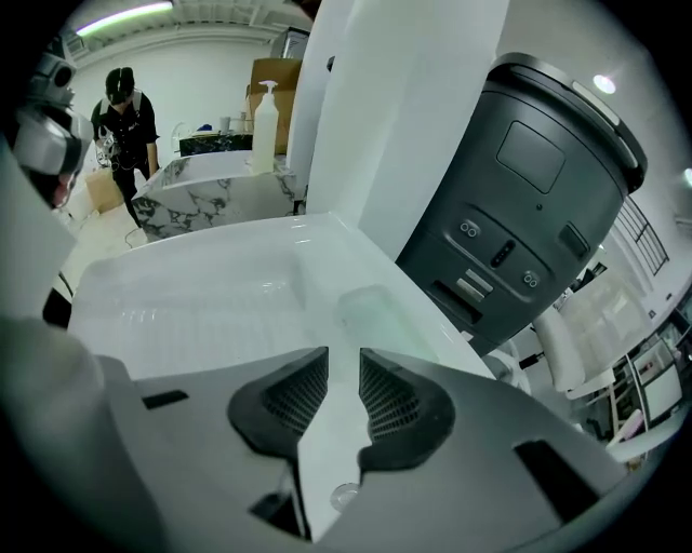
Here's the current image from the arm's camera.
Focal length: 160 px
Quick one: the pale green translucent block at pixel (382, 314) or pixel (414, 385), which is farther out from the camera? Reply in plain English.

In terms of distance to the camera, between pixel (414, 385) and the pale green translucent block at pixel (382, 314) the larger belongs to the pale green translucent block at pixel (382, 314).

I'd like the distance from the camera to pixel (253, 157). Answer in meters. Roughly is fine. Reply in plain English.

Measured from the camera, pixel (253, 157) is 0.41 m away.

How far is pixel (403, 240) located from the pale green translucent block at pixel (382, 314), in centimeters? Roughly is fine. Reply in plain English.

From pixel (403, 240) to the pale green translucent block at pixel (382, 314) it is 33 cm.

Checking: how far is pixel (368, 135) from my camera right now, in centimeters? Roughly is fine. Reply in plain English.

Pixel (368, 135) is at a depth of 21 cm.

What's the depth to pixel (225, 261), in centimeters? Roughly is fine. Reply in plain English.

Pixel (225, 261) appears at a camera distance of 19 cm.

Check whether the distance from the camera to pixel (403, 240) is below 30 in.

yes

